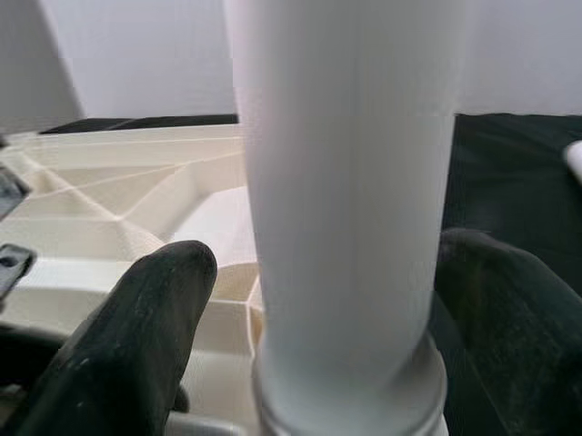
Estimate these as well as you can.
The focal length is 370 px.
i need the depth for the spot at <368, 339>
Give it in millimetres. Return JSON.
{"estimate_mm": 66}
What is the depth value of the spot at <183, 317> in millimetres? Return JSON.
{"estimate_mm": 75}
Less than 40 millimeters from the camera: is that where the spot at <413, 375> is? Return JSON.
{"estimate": false}
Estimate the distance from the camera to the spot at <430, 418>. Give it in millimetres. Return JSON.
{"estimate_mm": 76}
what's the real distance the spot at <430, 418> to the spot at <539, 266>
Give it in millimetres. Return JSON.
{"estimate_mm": 39}
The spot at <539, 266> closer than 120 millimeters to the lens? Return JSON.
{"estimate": true}
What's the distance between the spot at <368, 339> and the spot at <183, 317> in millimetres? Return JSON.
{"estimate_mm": 37}
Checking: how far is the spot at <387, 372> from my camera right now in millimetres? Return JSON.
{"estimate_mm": 71}
